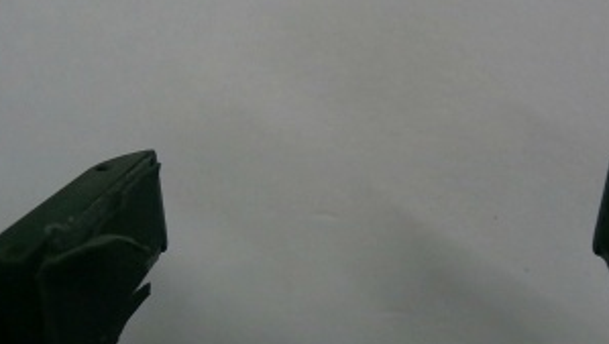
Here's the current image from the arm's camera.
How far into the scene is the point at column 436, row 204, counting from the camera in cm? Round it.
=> 14
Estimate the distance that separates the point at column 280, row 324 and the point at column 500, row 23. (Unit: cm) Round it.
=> 14
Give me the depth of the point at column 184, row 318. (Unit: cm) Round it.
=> 14
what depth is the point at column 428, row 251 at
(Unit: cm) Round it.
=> 14
